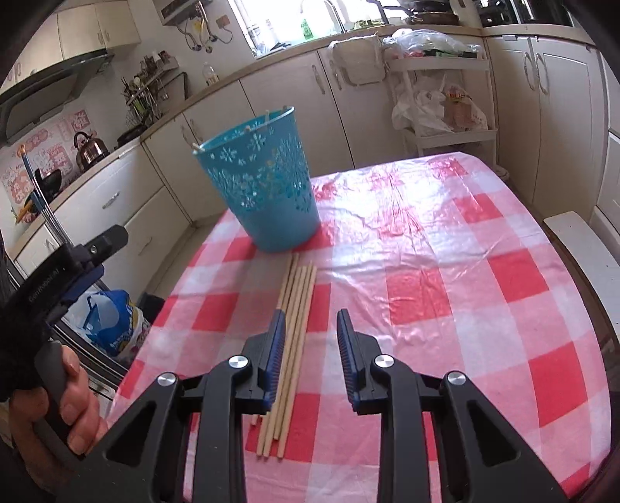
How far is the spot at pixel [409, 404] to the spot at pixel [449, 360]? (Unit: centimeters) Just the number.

12.4

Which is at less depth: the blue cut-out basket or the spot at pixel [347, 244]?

blue cut-out basket

